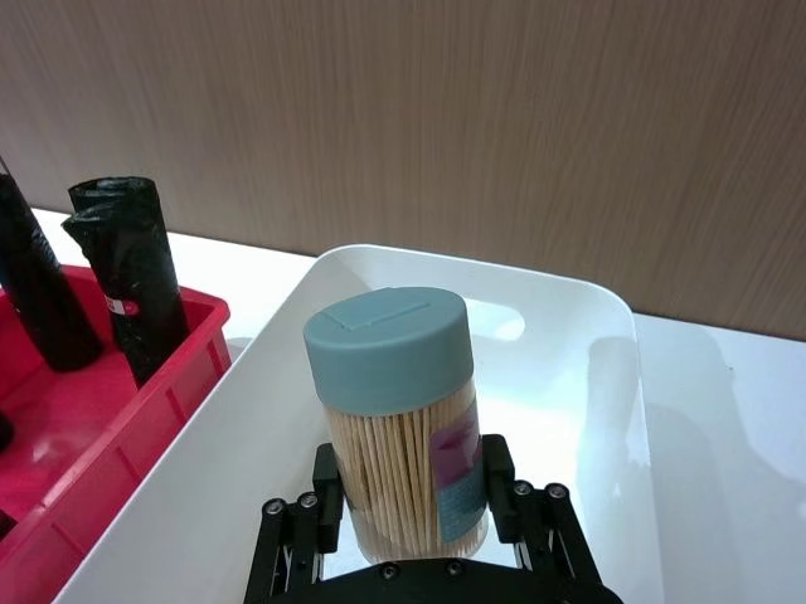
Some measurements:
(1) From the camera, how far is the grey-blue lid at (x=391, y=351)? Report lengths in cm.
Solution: about 11.9 cm
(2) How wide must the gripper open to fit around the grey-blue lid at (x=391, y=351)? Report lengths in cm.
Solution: about 4.2 cm
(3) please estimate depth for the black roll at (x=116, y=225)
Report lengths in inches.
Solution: about 11.2 in
